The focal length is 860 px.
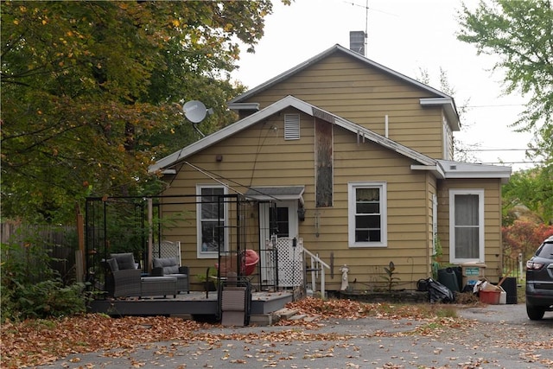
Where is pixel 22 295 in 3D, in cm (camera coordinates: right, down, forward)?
(-457, 201, 1547)

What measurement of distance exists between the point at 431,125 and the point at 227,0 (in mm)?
10948

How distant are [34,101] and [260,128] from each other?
646cm

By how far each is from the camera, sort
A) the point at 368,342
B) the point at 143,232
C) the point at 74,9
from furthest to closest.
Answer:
the point at 143,232
the point at 74,9
the point at 368,342

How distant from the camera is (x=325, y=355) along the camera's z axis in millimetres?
11273

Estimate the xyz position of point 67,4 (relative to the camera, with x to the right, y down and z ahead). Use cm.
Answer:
(-364, -314, 1498)

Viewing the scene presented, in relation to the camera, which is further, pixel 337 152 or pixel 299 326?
pixel 337 152

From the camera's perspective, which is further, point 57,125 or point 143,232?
point 143,232

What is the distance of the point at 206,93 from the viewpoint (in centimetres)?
2969

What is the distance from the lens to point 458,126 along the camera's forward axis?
103ft

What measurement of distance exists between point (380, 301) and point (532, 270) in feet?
20.9

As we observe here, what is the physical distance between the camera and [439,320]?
16172 mm

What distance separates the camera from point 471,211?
24.0 m

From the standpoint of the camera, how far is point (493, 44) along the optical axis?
28234mm

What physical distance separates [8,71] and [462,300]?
476 inches

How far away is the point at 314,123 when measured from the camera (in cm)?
2144

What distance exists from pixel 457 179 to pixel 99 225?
10136mm

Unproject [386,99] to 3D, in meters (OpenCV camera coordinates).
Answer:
(3.34, -2.57, 26.00)

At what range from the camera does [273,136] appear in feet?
70.7

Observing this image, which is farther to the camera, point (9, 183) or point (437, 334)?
point (9, 183)

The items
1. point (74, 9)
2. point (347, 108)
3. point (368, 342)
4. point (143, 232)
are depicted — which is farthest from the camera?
point (347, 108)

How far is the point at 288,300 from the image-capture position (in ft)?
59.7

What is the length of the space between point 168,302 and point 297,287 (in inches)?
151
